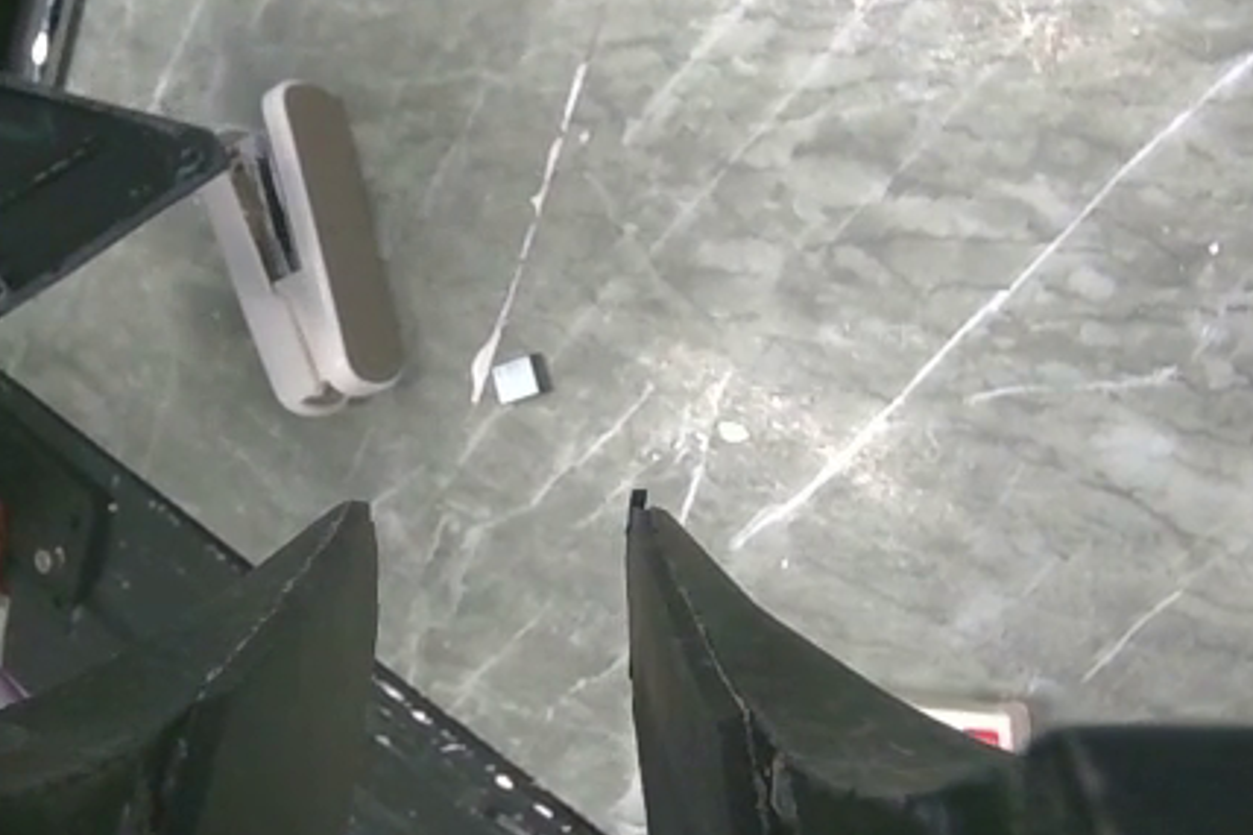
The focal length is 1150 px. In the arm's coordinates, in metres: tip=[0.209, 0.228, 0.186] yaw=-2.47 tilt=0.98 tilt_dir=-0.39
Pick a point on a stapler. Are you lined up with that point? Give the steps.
Stapler: pixel (294, 224)
Spot straight below the gripper: (931, 426)
Gap right in the image: about -0.194 m
Gap up in the image: about 0.056 m
Image right, in the arm's axes = (cos(yaw), sin(yaw)) = (cos(-2.47), sin(-2.47)) = (-0.783, -0.622)
Image up, in the arm's axes = (-sin(yaw), cos(yaw)) = (0.622, -0.783)
Move = gap right * image right + gap up * image up = -0.194 * (-0.783, -0.622) + 0.056 * (0.622, -0.783) = (0.187, 0.077) m
Goal = tip + move = (0.209, 0.228) + (0.187, 0.077) = (0.396, 0.305) m
Length of the move = sqrt(0.187^2 + 0.077^2) = 0.202 m
Lined up (within 0.02 m)? 0.202 >= 0.02, so no
